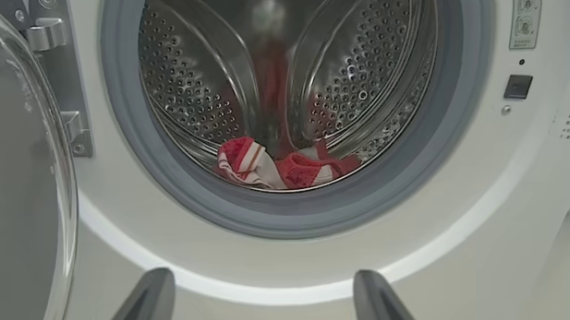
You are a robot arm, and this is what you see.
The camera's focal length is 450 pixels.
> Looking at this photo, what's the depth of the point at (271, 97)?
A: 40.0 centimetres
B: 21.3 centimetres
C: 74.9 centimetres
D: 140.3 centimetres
C
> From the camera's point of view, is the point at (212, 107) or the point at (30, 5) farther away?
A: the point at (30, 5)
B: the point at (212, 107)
B
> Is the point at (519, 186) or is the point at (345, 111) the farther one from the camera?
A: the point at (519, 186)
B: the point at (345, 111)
B
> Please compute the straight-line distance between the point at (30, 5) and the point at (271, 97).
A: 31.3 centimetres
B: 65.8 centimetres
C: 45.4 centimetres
C
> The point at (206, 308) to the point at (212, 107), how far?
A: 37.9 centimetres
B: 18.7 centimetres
A
